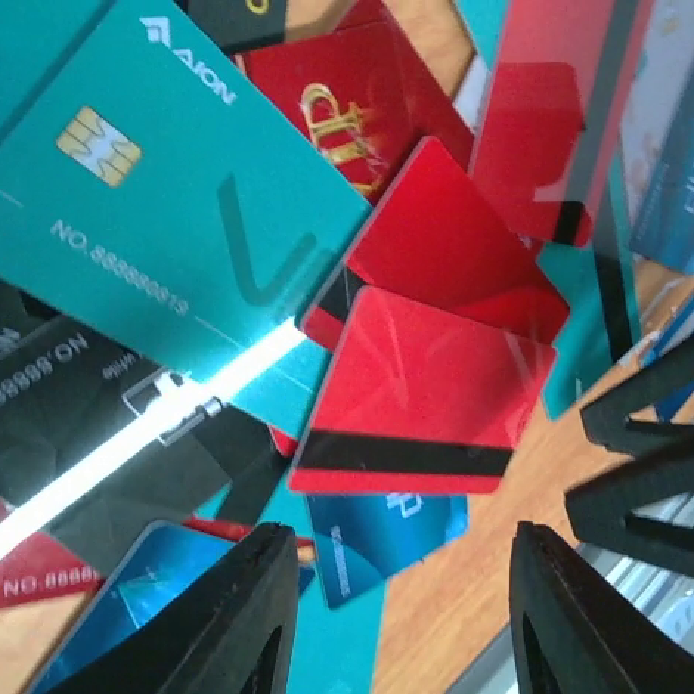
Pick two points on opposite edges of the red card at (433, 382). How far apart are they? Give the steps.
Real size ≈ 5.3 cm
Edges: (391, 492), (459, 318)
Size in the image = √((459 − 391)² + (492 − 318)²) = 187 px
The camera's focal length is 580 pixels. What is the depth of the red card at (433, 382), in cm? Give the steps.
Distance = focal length × real size / size in the image = 580 × 5.3 / 187 = 16.4 cm
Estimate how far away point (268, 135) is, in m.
0.112
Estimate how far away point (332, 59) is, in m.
0.116
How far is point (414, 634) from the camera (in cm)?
20.3
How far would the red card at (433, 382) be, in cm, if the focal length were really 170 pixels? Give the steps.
Distance = focal length × real size / size in the image = 170 × 5.3 / 187 = 4.8 cm
